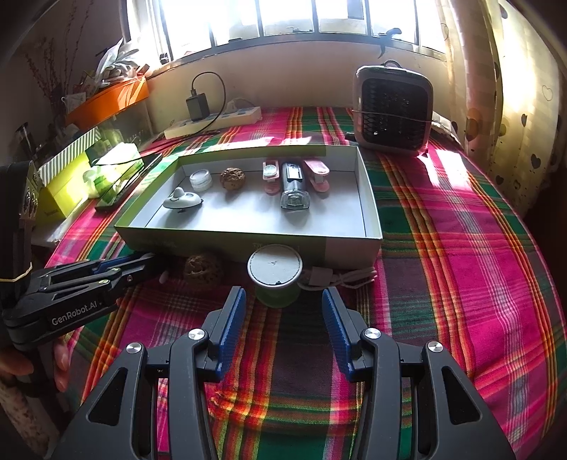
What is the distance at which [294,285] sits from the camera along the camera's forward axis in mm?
146

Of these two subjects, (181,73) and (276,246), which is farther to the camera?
(181,73)

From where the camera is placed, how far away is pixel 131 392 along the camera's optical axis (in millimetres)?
42

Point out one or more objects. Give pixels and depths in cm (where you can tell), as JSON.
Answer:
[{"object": "white cable", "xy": [340, 275]}, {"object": "small heater", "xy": [393, 110], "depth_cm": 22.8}, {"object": "white lid", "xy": [274, 271], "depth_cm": 13.0}]

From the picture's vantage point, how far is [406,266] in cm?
15.4

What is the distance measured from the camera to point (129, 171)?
0.354 meters

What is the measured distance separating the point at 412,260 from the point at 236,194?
193mm

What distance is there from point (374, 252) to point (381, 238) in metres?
0.013

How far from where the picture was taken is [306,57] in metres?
0.408

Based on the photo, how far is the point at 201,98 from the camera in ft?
1.398

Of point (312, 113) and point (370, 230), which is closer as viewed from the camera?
point (370, 230)

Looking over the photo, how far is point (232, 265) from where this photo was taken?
17.5cm

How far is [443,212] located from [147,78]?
78.3 cm

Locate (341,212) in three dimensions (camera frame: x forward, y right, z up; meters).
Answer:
(0.201, 0.056, 0.024)

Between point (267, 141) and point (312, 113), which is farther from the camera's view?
point (312, 113)

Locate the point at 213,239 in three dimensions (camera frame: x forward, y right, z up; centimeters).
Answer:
(15.3, -5.0, -0.1)

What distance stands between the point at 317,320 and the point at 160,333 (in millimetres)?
117

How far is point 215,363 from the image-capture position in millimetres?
67
